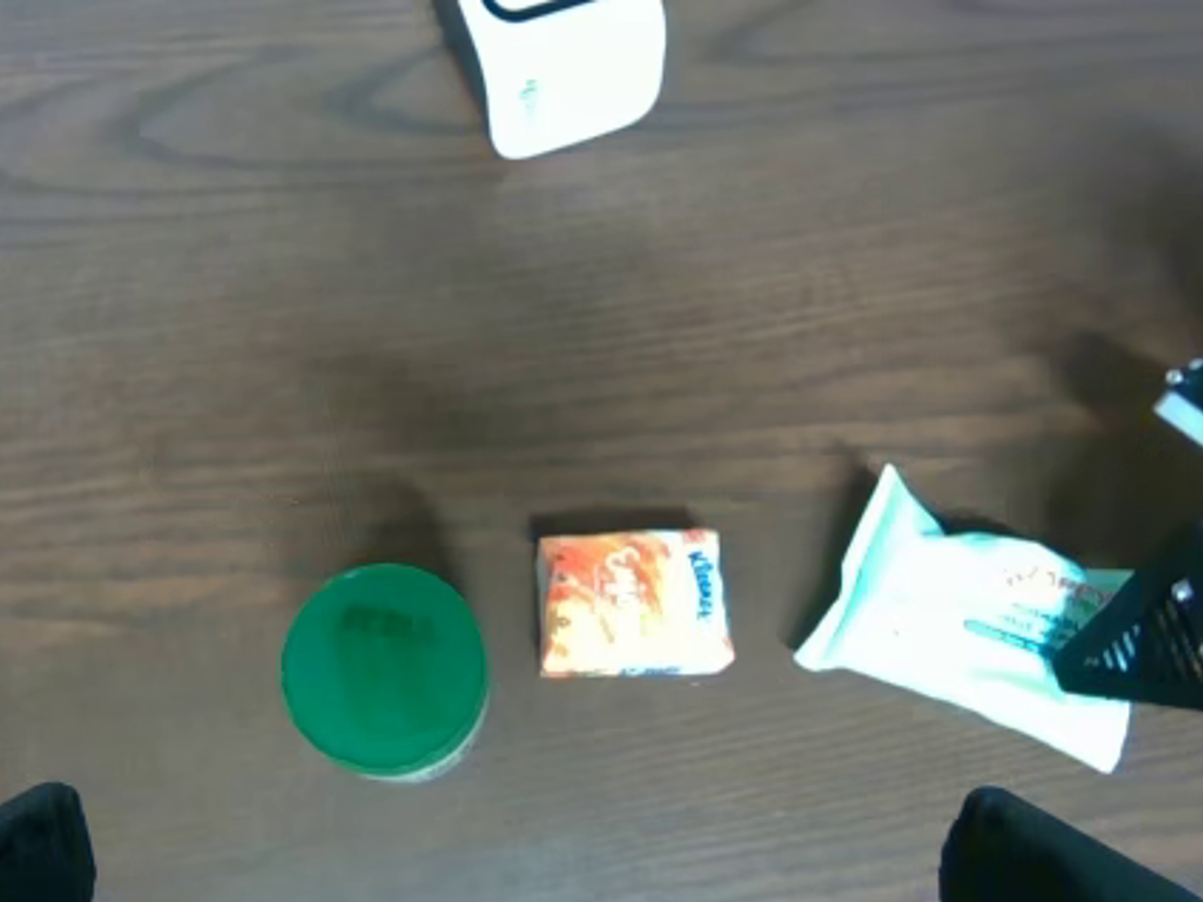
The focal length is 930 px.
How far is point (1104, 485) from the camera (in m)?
0.406
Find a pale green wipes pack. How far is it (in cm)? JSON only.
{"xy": [948, 621], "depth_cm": 35.8}
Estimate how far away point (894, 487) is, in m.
0.385
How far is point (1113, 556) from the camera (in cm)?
39.6
